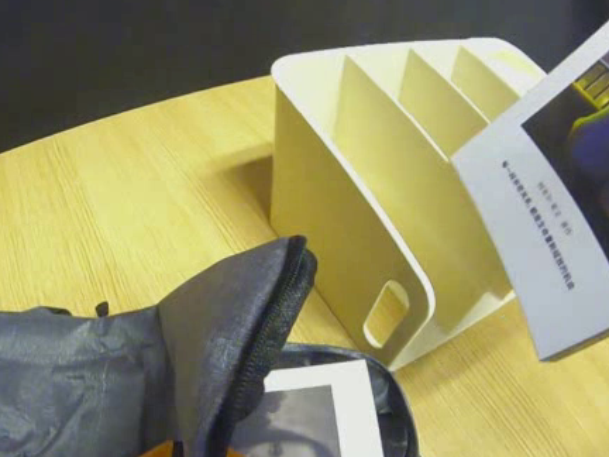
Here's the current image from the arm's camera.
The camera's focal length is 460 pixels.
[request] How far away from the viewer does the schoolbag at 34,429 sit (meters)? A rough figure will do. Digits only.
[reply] 0.25
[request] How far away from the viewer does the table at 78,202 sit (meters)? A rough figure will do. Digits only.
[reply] 0.46
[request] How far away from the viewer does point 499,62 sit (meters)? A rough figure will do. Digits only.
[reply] 0.47
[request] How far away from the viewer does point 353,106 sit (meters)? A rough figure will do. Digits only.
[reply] 0.42
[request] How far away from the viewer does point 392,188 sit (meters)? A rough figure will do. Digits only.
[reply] 0.42
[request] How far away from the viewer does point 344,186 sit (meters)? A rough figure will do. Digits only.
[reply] 0.31
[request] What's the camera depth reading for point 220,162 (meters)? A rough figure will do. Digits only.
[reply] 0.53
